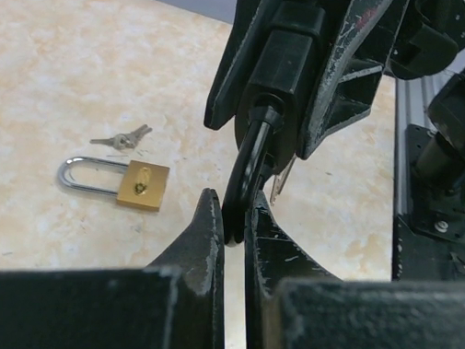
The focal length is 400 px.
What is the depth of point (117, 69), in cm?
57.5
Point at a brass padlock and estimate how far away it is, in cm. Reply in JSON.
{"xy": [143, 185], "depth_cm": 42.4}
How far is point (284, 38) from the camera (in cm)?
14.6
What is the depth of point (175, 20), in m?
0.698
